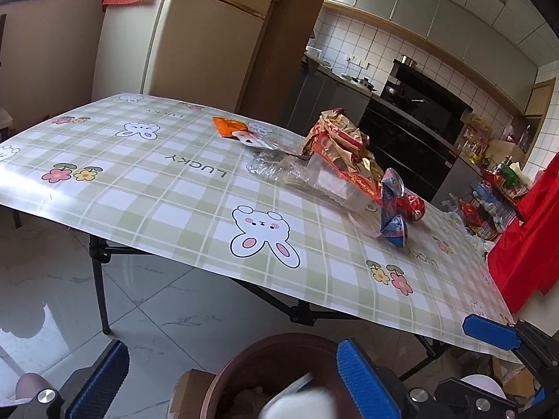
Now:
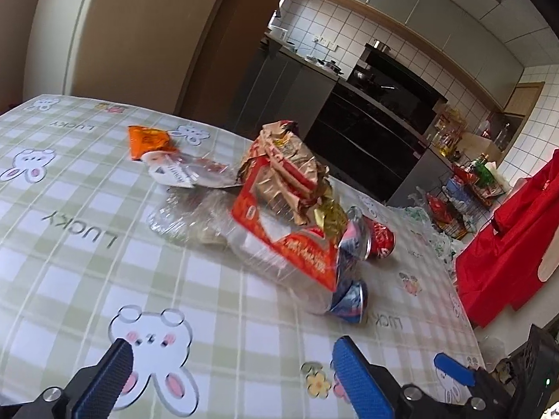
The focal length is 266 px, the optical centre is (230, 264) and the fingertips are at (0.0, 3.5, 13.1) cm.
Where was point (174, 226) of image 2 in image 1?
[266, 170]
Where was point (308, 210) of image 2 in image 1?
[358, 164]
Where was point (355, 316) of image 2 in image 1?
[399, 237]
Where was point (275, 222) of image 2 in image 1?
[337, 169]
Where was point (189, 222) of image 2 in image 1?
[277, 168]
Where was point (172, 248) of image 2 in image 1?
[266, 184]
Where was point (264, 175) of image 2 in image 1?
[325, 146]
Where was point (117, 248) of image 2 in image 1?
[228, 178]
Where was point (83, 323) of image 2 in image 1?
[212, 209]
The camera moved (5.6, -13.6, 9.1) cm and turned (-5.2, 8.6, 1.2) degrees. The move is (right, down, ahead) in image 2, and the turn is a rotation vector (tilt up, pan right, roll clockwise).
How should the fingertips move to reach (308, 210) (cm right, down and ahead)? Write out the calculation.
In image 1: (358, 164)
Lens distortion: too large to triangulate
Depth ≈ 27.9 cm
Right of the camera ≈ 8.5 cm
Down from the camera ≈ -6.0 cm
Offset = (right, down, depth) - fingertips = (8.5, -6.0, 27.9) - (0.0, 3.5, 13.1) = (8.5, -9.5, 14.8) cm
Would closing now pinch that exact spot? no
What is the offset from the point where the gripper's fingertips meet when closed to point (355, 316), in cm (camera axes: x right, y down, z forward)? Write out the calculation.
In image 1: (399, 237)
Lens distortion: too large to triangulate
Depth ≈ 27.7 cm
Right of the camera ≈ 14.3 cm
Down from the camera ≈ 5.9 cm
Offset = (right, down, depth) - fingertips = (14.3, 5.9, 27.7) - (0.0, 3.5, 13.1) = (14.3, 2.4, 14.6) cm
Would closing now pinch that exact spot? no
